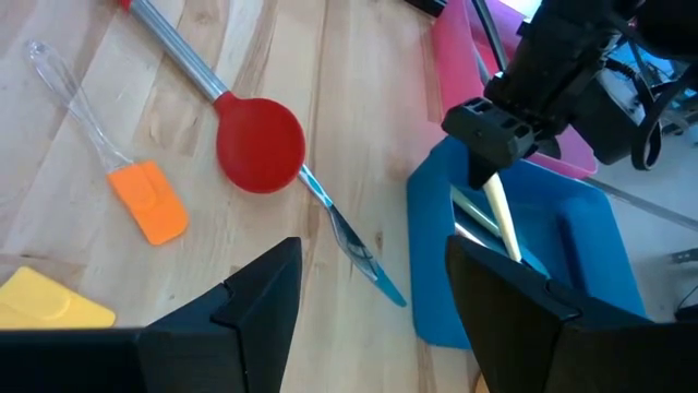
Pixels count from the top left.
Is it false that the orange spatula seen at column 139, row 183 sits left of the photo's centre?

No

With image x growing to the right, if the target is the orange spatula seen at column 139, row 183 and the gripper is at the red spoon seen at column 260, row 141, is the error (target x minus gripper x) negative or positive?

Negative

